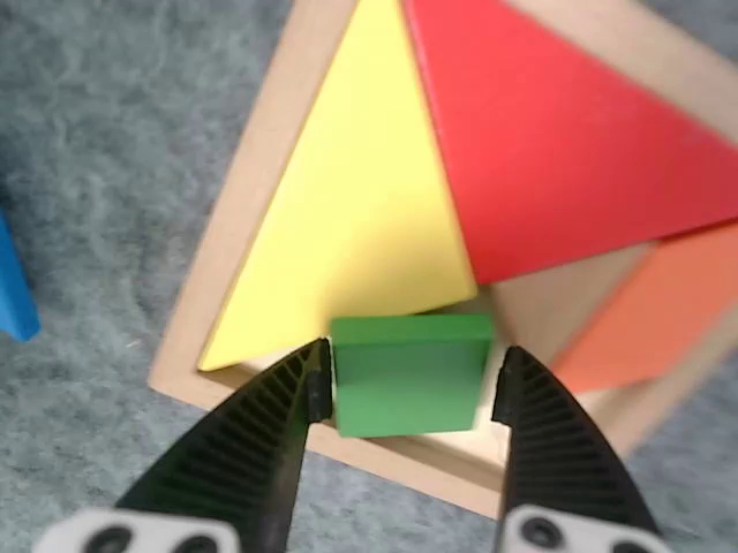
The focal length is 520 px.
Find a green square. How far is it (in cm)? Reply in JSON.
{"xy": [409, 386], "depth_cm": 13.0}
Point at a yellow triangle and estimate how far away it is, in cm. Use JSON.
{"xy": [359, 220], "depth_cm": 11.8}
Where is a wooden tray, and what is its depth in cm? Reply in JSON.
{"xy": [251, 196], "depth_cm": 11.4}
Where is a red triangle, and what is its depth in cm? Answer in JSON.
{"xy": [554, 128], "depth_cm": 11.0}
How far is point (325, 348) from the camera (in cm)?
12.9
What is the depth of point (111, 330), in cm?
13.7
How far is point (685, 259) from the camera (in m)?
0.122
